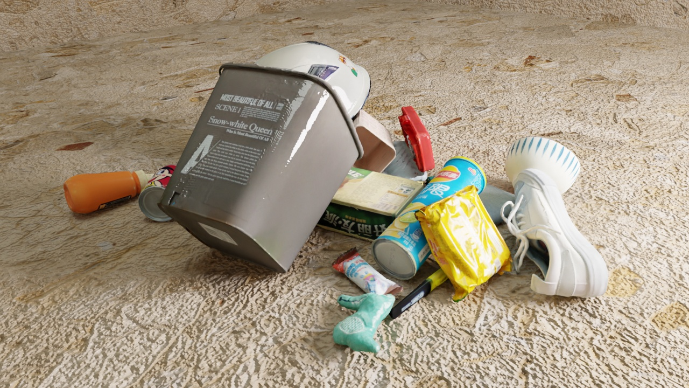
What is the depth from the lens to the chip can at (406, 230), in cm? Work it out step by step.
Edges: (478, 165), (383, 270)
True span across the view ≈ 20.2 cm
Span in pixels = sqrt((478 - 383)^2 + (270 - 165)^2) = 142 px
Focal length ≈ 490 px
Distance = focal length * true span / span in pixels = 490 * 20.2 / 142 = 69.7 cm
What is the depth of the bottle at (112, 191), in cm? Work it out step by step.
Edges: (63, 185), (149, 179)
True span across the view ≈ 15.1 cm
Span in pixels = sqrt((149 - 63)^2 + (185 - 179)^2) = 86 px
Distance = focal length * true span / span in pixels = 490 * 15.1 / 86 = 86.0 cm
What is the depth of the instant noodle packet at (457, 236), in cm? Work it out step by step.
Edges: (444, 198), (484, 282)
True span across the view ≈ 12.0 cm
Span in pixels = sqrt((484 - 444)^2 + (282 - 198)^2) = 93 px
Distance = focal length * true span / span in pixels = 490 * 12.0 / 93 = 63.2 cm
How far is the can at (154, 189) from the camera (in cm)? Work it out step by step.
Edges: (165, 165), (161, 222)
True span across the view ≈ 9.5 cm
Span in pixels = sqrt((165 - 161)^2 + (222 - 165)^2) = 57 px
Distance = focal length * true span / span in pixels = 490 * 9.5 / 57 = 81.7 cm
